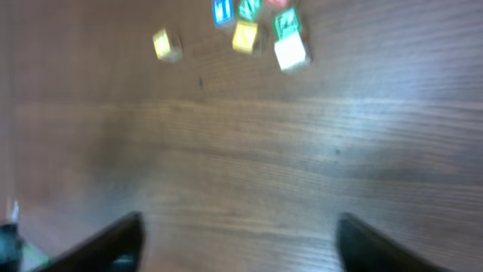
sideways and up-down fingertip shift to the yellow block @ x=247, y=29: Right by 0.8 centimetres, then up by 6.5 centimetres
